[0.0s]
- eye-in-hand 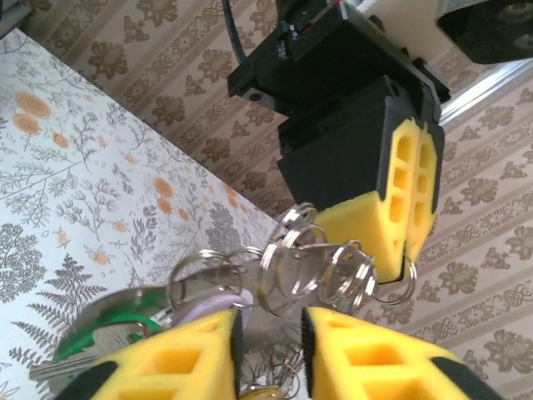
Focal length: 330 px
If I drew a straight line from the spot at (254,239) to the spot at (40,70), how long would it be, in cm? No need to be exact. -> 46
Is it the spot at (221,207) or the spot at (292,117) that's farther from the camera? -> spot at (221,207)
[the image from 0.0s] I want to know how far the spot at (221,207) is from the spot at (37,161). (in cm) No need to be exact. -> 34
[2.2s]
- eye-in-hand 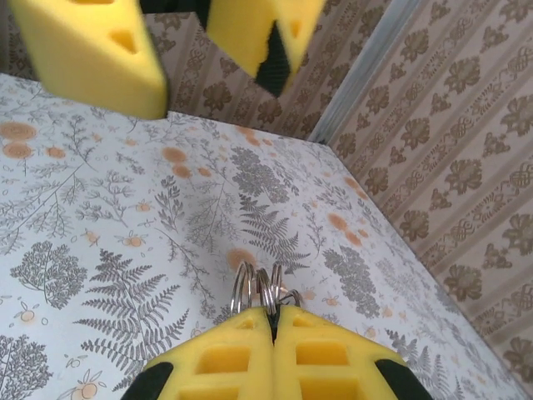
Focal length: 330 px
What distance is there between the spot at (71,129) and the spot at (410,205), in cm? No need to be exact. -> 64
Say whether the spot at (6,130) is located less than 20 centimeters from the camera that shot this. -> no
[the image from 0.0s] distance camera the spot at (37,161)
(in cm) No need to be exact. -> 36
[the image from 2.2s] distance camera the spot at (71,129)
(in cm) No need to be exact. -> 46
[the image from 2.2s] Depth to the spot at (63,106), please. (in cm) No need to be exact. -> 49
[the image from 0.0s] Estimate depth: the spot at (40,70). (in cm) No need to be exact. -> 45
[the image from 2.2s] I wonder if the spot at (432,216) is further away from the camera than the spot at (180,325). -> yes
